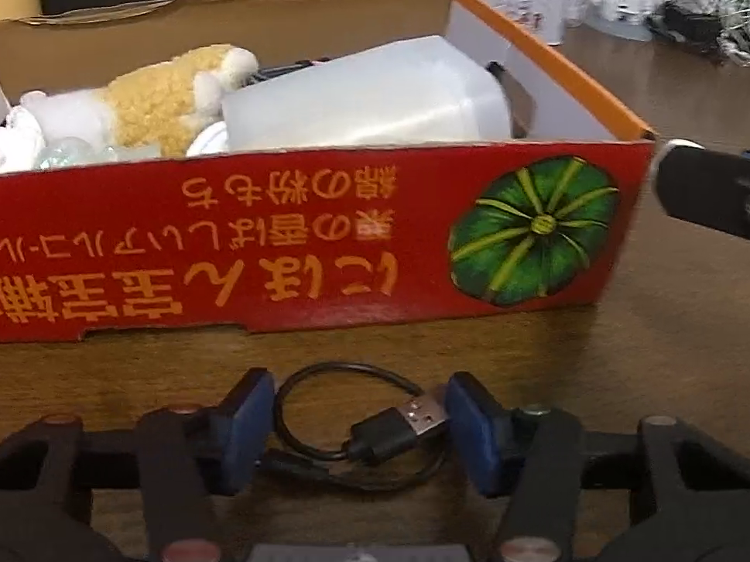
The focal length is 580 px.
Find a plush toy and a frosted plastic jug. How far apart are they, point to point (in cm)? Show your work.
Plush toy: at (156, 99), depth ≈ 21.4 cm
Frosted plastic jug: at (366, 101), depth ≈ 17.2 cm
Gap in the image plane ≈ 8.4 cm
Depth gap = 21.4 - 17.2 = 4.2 cm
Distance = √(gap in the image plane² + depth gap²) = √(8.4² + 4.2²) = 9.4 cm
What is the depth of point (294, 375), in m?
0.175
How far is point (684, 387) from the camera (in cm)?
17.4
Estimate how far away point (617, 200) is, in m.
0.177
